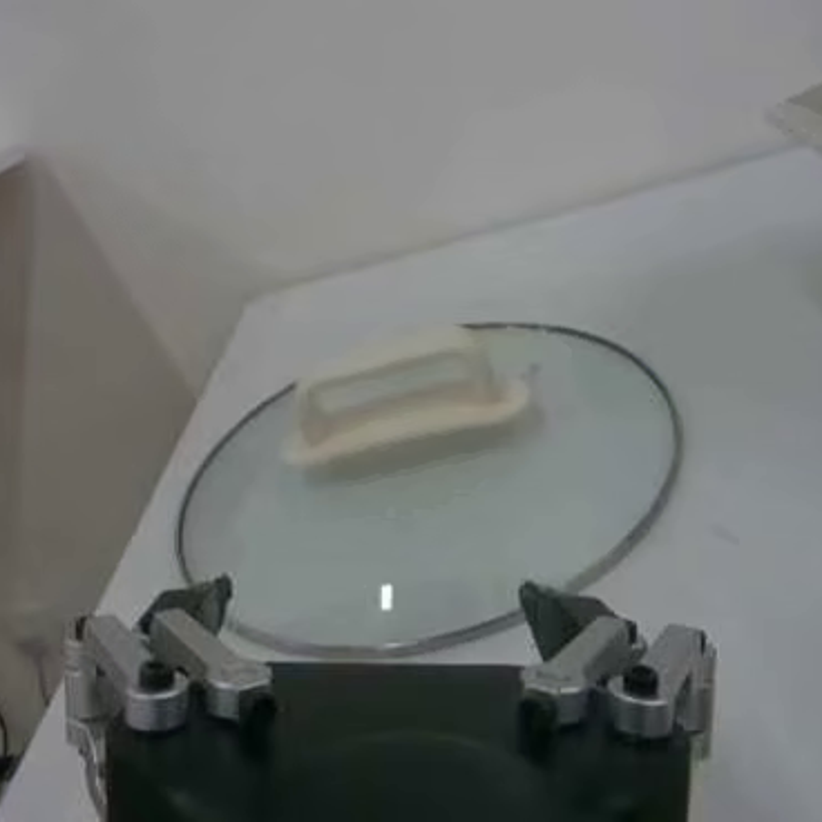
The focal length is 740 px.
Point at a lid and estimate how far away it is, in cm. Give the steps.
Pixel: (378, 561)
Endpoints: (187, 578), (674, 414)
Size in pixels = √((674 - 187)² + (578 - 414)²) = 514 px
True size ≈ 26.4 cm
Depth = focal length × true size / size in pixels = 740 × 26.4 / 514 = 38.0 cm
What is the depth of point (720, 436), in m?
0.35
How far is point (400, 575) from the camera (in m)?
0.34
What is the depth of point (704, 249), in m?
0.51
